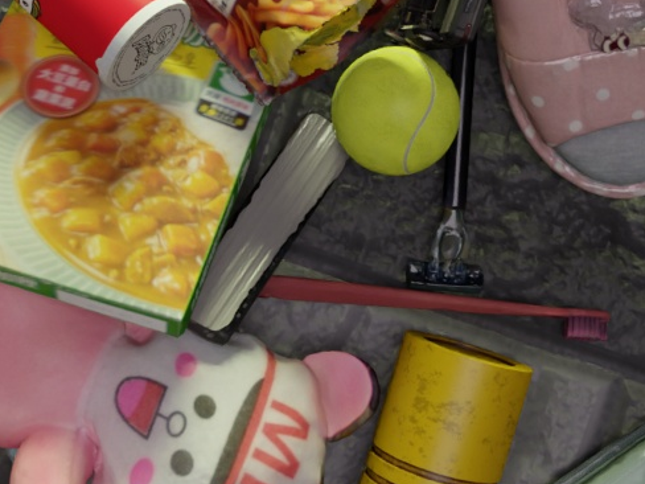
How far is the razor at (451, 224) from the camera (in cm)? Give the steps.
Edges: (452, 48), (451, 293)
Actual size across the line of sight ≈ 13.0 cm
Size in pixels = sqrt((452 - 451)^2 + (293 - 48)^2) = 245 px
Focal length ≈ 1210 px
Depth = focal length * actual size / size in pixels = 1210 * 13.0 / 245 = 64.2 cm
